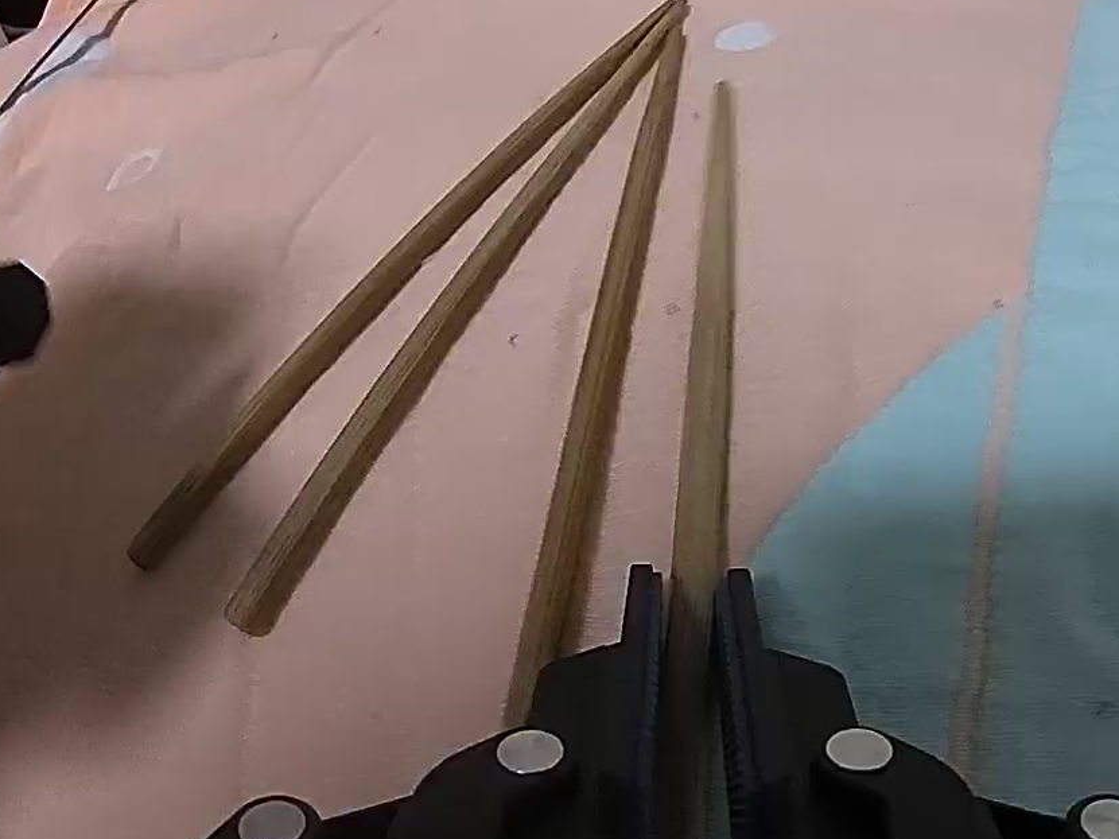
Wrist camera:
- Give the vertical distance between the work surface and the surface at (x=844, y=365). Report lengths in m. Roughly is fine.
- 0.00 m
